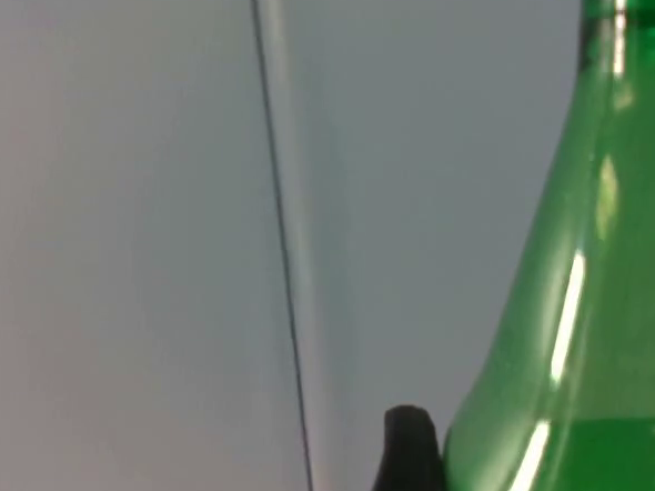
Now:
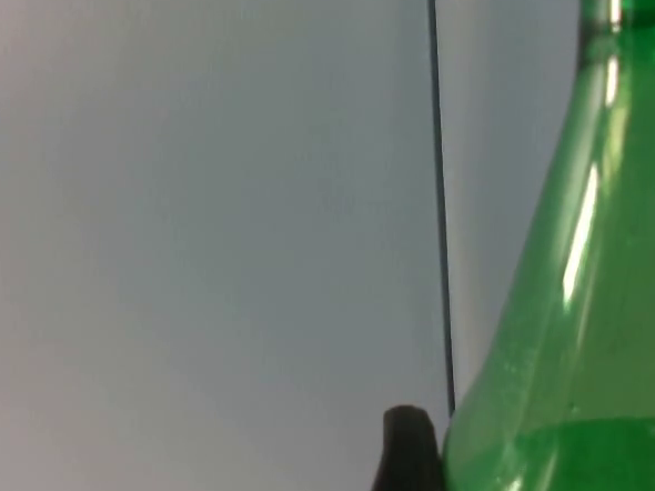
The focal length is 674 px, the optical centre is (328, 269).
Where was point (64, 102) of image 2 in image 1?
[43, 396]
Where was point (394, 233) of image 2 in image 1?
out of view
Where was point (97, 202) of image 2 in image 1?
[63, 462]
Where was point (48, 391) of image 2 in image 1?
out of view
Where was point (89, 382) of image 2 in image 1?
out of view
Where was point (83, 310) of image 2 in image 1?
out of view
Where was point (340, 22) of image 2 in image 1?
[232, 374]
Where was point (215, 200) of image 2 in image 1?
[151, 467]
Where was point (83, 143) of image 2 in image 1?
[55, 423]
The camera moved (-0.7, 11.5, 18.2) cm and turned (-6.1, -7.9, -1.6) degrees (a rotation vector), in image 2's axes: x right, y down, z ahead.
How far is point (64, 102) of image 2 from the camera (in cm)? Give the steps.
Same point in image 1: (43, 396)
Lens distortion: small
Corrected for the turn = (43, 396) rotated by (6.1, 7.9, 1.6) degrees = (148, 312)
Parallax in y = 312 - 102 = 210 px
Pixels from centre = 312 - 269 = 43 px
Depth = (focal length * move down - pixels from centre * move ahead) / parallax = (674 * 11.5 - 43 * 18.2) / 210 = (7751 - 782.6) / 210 = 6968.4 / 210 = 33.2 cm
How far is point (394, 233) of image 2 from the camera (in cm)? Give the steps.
Same point in image 1: out of view, so can't triangulate
Depth ≈ 27.8 cm
